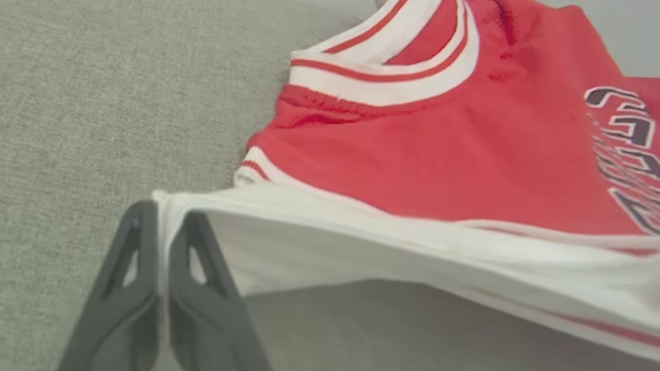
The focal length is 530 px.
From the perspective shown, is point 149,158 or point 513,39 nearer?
point 149,158

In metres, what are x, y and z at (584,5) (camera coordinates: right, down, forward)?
(0.229, -0.167, 0.552)

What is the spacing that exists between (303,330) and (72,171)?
0.09m

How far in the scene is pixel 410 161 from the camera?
0.756 ft

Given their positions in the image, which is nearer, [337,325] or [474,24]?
[337,325]

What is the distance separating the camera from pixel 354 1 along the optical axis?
52.4cm

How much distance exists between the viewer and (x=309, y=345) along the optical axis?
16.5 cm

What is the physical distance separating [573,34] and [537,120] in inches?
4.07

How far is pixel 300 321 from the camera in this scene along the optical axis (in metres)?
0.17

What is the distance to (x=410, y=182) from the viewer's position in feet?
0.72

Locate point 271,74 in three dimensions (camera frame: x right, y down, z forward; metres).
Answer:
(-0.029, -0.055, 0.261)

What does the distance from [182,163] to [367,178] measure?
72 millimetres

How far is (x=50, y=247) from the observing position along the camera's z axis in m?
0.15

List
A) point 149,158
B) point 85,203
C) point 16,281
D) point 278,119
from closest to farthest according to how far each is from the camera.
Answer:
point 16,281, point 85,203, point 149,158, point 278,119

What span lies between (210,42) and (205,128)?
72 mm

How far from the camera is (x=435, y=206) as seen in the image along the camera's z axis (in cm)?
21.3

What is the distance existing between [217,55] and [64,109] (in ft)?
0.30

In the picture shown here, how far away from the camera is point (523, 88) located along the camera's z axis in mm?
298

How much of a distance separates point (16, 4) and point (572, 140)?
0.27 metres

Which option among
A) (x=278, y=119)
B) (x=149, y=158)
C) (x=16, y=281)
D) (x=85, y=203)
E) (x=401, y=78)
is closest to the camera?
(x=16, y=281)

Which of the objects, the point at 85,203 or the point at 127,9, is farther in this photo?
the point at 127,9

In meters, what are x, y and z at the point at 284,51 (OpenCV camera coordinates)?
(-0.025, -0.072, 0.285)

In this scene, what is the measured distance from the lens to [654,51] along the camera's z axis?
594 millimetres
